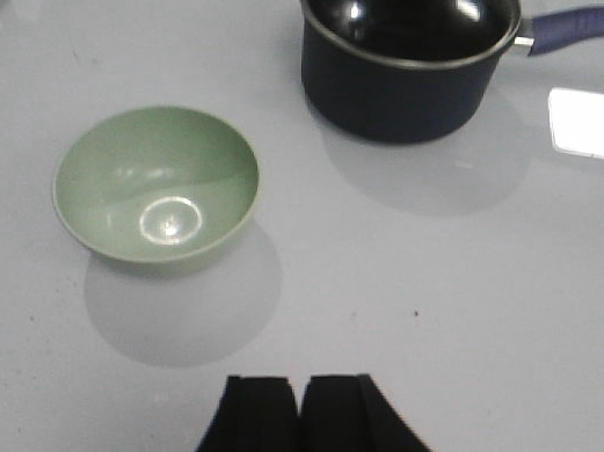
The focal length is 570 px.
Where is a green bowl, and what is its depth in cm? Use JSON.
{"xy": [157, 186], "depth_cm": 44.6}
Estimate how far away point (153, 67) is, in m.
0.510
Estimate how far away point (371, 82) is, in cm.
42.2
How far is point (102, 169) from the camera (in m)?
0.422
